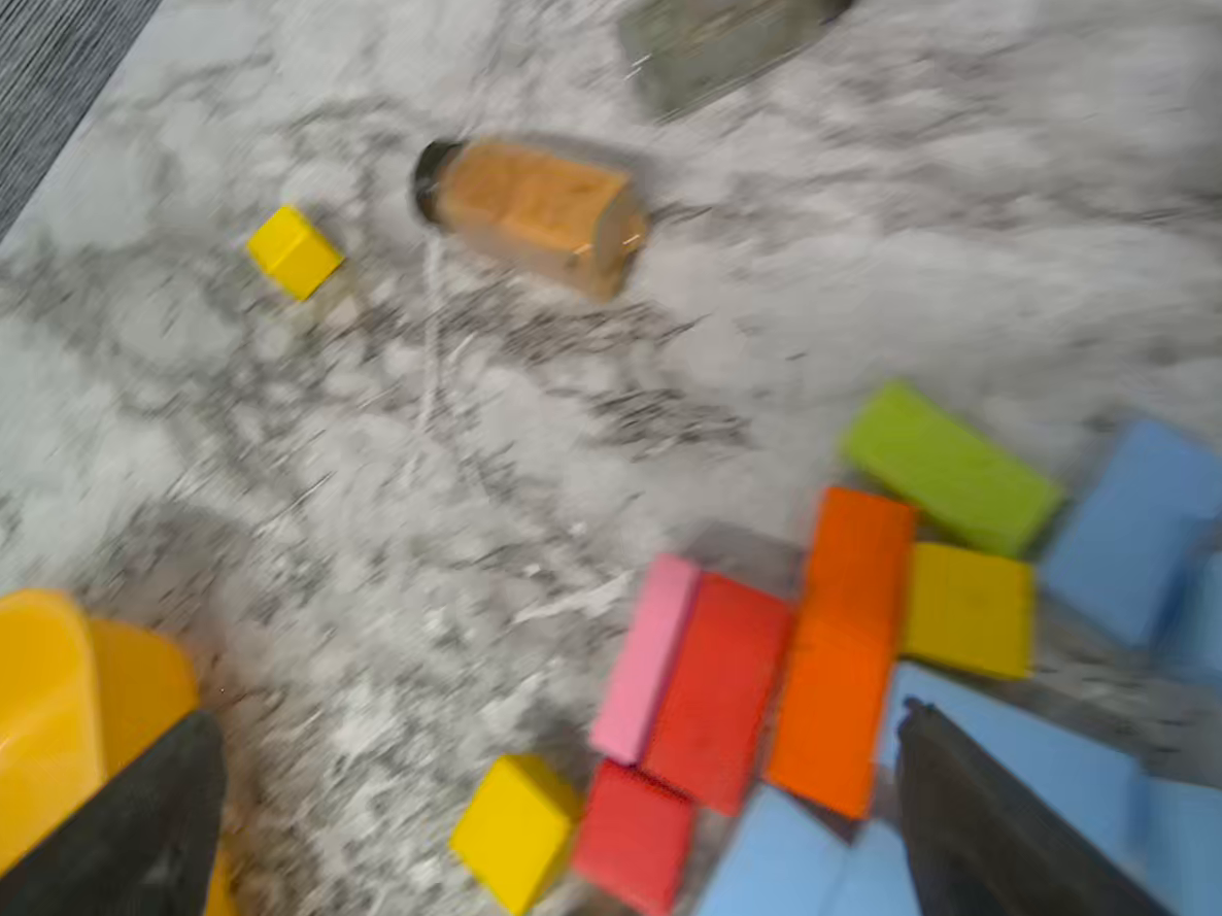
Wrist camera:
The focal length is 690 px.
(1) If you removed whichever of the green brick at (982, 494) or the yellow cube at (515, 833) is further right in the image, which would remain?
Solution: the yellow cube
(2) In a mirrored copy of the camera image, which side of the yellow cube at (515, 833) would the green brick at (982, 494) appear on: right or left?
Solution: left
